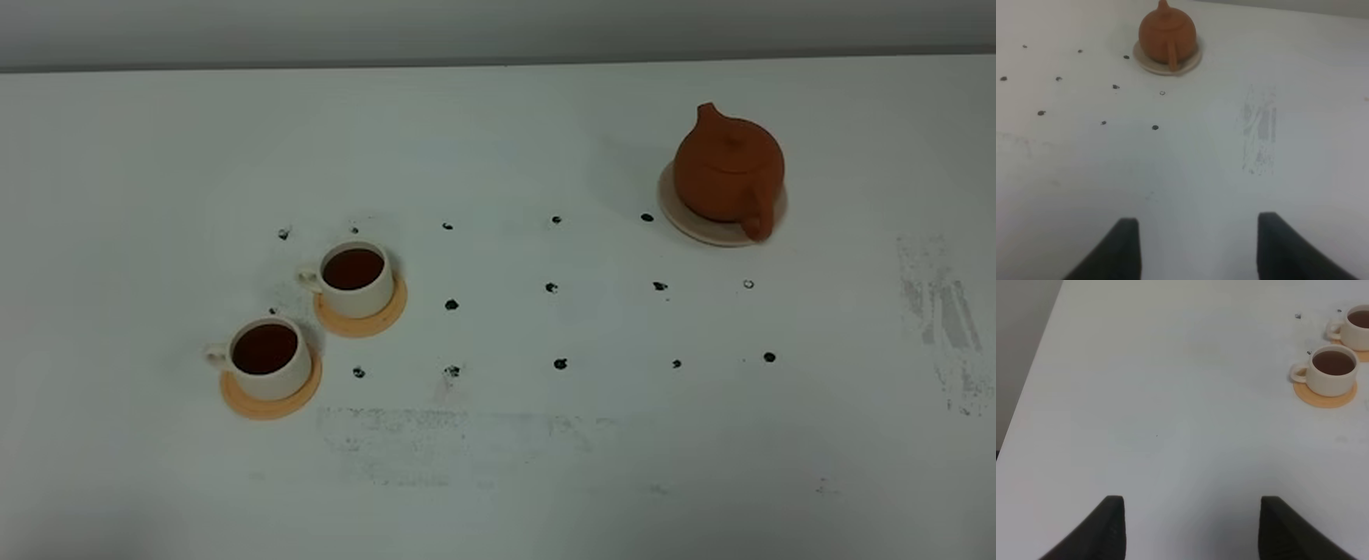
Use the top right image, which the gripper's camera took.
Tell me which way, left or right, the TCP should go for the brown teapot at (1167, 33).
Left

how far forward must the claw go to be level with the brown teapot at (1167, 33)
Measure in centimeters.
43 centimeters

